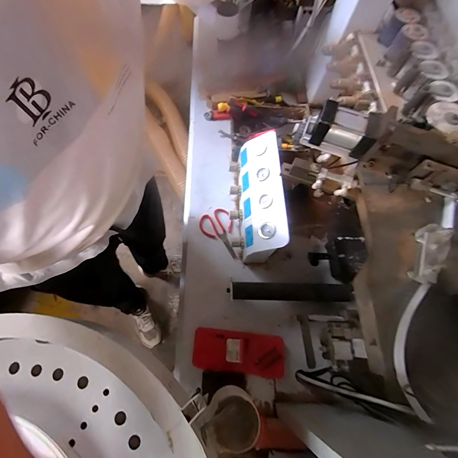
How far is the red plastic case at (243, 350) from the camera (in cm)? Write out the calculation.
Edges: (192, 347), (284, 358)
Real span: about 24.3 cm
Apparent span = sqrt((284 - 192)^2 + (358 - 347)^2) = 93 px
Focal length: about 270 px
Depth = focal length * real span / apparent span = 270 * 24.3 / 93 = 70.5 cm
